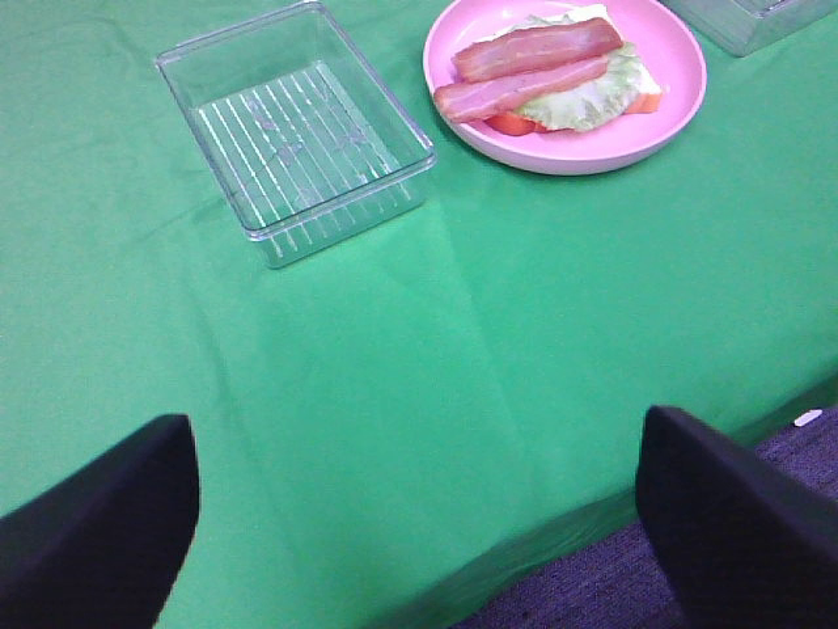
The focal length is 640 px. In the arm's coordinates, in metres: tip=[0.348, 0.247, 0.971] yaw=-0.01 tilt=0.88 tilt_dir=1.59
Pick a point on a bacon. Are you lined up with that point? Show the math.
Bacon: at (540, 46)
Where the gripper would land if it went straight down: (417, 582)
Error right in the picture ~ 0.091 m
Error up in the picture ~ 0.370 m
Picture right, in the arm's axes = (cos(yaw), sin(yaw)) = (cos(-0.01), sin(-0.01)) = (1.000, -0.010)
Picture up, in the arm's axes = (-sin(yaw), cos(yaw)) = (0.010, 1.000)
Move = error right * picture right + error up * picture up = 0.091 * (1.000, -0.010) + 0.370 * (0.010, 1.000) = (0.095, 0.369) m
New position = tip + move = (0.348, 0.247) + (0.095, 0.369) = (0.443, 0.616) m
Length of the move = sqrt(0.095**2 + 0.369**2) = 0.381 m
Lined up (within 0.02 m)? 0.381 >= 0.02, so no
